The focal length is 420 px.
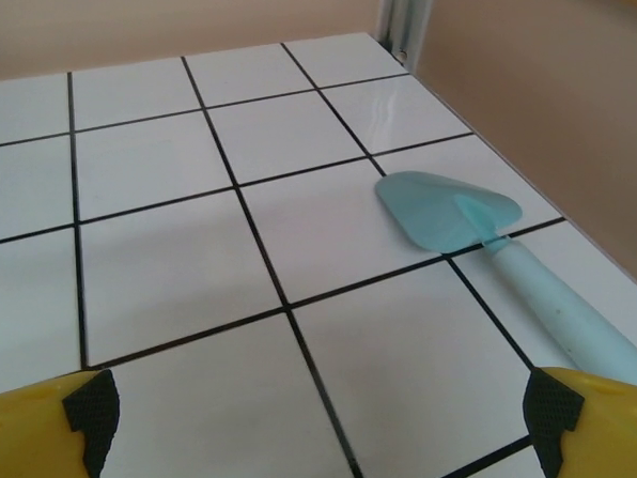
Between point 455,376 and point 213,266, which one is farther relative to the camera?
point 213,266

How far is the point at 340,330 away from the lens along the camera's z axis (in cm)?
21.5

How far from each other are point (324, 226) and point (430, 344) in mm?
95

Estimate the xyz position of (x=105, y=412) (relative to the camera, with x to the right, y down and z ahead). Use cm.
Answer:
(-4.6, 3.7, 9.0)

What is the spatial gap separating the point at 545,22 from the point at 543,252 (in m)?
0.192

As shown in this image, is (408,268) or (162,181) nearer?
(408,268)

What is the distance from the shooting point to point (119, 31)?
0.382 metres

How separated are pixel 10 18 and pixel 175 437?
375 mm

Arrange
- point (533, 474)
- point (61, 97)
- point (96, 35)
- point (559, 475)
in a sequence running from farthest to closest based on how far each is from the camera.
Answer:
point (96, 35)
point (61, 97)
point (533, 474)
point (559, 475)

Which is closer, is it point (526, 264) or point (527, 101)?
point (526, 264)

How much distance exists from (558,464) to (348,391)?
119 millimetres

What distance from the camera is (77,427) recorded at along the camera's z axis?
80 mm

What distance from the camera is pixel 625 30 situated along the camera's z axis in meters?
0.274

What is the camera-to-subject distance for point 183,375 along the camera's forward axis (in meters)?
0.195

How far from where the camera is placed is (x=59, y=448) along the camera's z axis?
7.4 cm

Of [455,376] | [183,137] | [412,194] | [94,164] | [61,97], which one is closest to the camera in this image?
[455,376]

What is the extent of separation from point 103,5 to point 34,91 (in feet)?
0.319

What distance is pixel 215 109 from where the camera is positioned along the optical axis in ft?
1.118

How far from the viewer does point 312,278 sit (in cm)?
23.6

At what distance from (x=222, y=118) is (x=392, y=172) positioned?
14.1 centimetres

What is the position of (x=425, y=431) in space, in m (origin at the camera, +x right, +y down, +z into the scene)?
(0.047, 0.084, 0.185)

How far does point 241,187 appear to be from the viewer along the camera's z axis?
28.2cm

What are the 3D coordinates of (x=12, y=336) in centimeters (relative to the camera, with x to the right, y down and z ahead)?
(-15.0, 4.8, 20.2)
